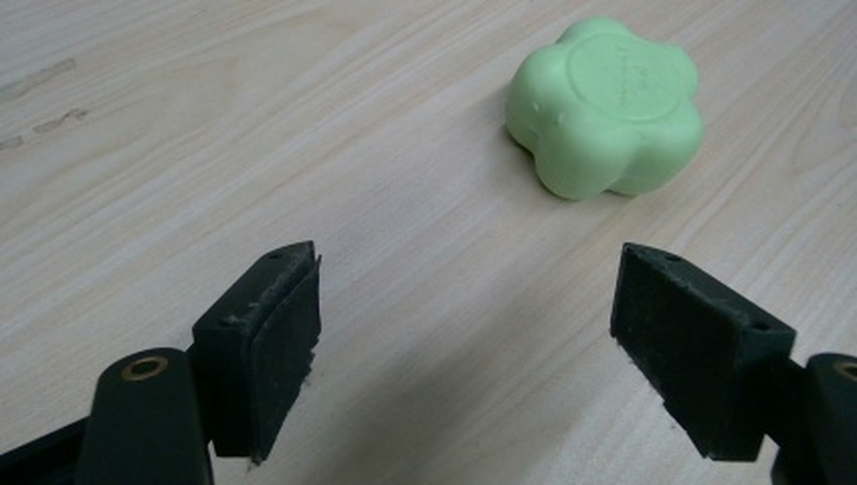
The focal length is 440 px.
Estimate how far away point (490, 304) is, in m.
0.148
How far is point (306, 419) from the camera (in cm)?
13.0
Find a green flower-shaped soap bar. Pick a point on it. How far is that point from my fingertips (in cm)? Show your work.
Where the fingertips would meet: pixel (466, 271), depth ≈ 11.4 cm
Green flower-shaped soap bar: pixel (603, 116), depth ≈ 13.6 cm
Ahead = object depth − fingertip depth = 13.6 − 11.4 = 2.2 cm
Right of the fingertips ≈ 4.5 cm
Down from the fingertips ≈ -4.7 cm
Distance = √(ahead² + right² + down²) = √(2.2² + 4.5² + (-4.7)²) = 6.9 cm
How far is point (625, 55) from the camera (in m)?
0.147
